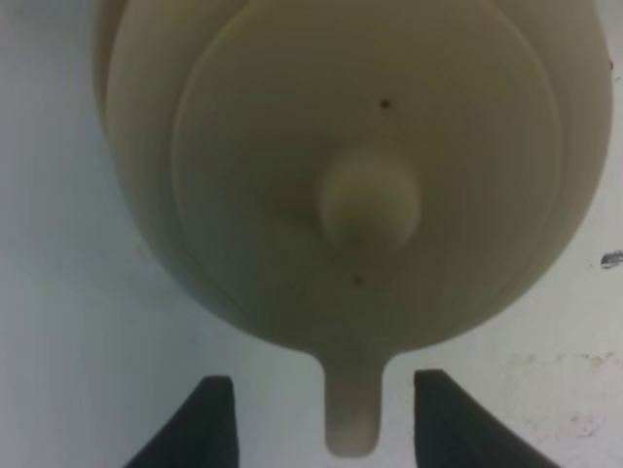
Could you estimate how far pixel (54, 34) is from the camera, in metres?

~0.142 m

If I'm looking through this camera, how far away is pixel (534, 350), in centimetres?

~18.1 cm

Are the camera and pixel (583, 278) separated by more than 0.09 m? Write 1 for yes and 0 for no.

1

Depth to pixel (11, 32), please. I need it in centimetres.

~14.1 cm

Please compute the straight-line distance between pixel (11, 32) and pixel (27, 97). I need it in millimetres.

~15 mm

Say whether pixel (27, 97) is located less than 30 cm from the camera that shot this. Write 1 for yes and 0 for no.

1

